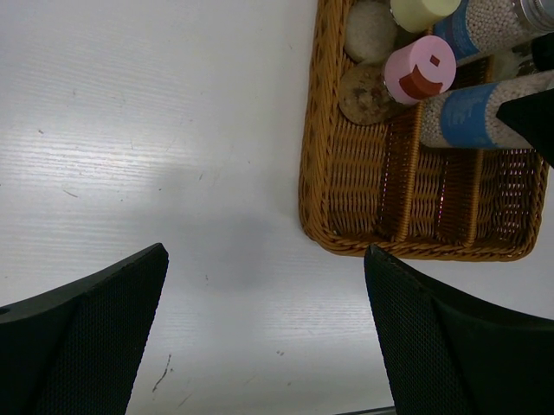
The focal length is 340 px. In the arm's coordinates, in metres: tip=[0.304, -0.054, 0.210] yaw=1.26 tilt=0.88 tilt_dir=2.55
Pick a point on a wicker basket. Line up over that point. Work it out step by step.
Wicker basket: at (374, 188)
Spot straight below the gripper: (206, 217)
Offset right in the picture ≈ 0.187 m
Offset up in the picture ≈ 0.032 m
Picture right, in the arm's axes = (cos(yaw), sin(yaw)) = (cos(1.26), sin(1.26)) = (0.306, 0.952)
Picture up, in the arm's axes = (-sin(yaw), cos(yaw)) = (-0.952, 0.306)
Move = offset right * picture right + offset up * picture up = 0.187 * (0.306, 0.952) + 0.032 * (-0.952, 0.306) = (0.027, 0.188) m
Goal = tip + move = (0.304, -0.054) + (0.027, 0.188) = (0.331, 0.134) m
Length of the move = sqrt(0.027^2 + 0.188^2) = 0.190 m
Lined up already (within 0.02 m)? 0.190 >= 0.02, so no
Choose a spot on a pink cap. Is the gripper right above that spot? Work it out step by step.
Pink cap: at (420, 71)
Spot straight below the gripper: (206, 217)
Offset right in the picture ≈ 0.151 m
Offset up in the picture ≈ 0.122 m
Picture right, in the arm's axes = (cos(yaw), sin(yaw)) = (cos(1.26), sin(1.26)) = (0.306, 0.952)
Picture up, in the arm's axes = (-sin(yaw), cos(yaw)) = (-0.952, 0.306)
Move = offset right * picture right + offset up * picture up = 0.151 * (0.306, 0.952) + 0.122 * (-0.952, 0.306) = (-0.070, 0.181) m
Goal = tip + move = (0.304, -0.054) + (-0.070, 0.181) = (0.234, 0.127) m
Length of the move = sqrt((-0.070)^2 + 0.181^2) = 0.194 m
Lined up (within 0.02 m)? 0.194 >= 0.02, so no
